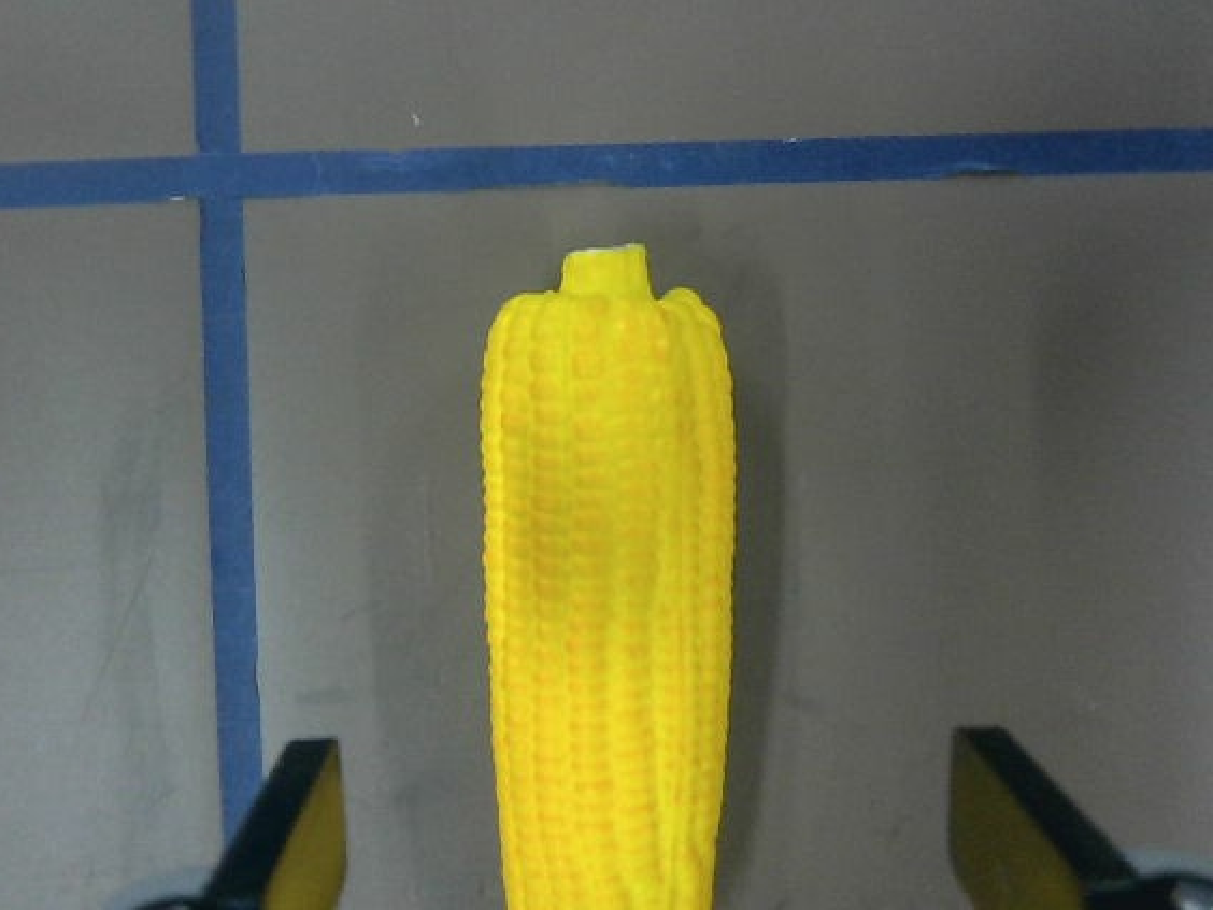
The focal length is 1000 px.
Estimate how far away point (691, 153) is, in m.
0.225
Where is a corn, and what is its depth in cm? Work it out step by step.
Pixel: (607, 392)
Endpoints: (487, 577), (730, 577)
Apparent span = 730 - 487 = 243 px
Real span ≈ 4.8 cm
Distance from the camera = focal length · real span / apparent span = 1000 · 4.8 / 243 = 19.8 cm
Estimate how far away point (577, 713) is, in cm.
18.8
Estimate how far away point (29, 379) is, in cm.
22.6
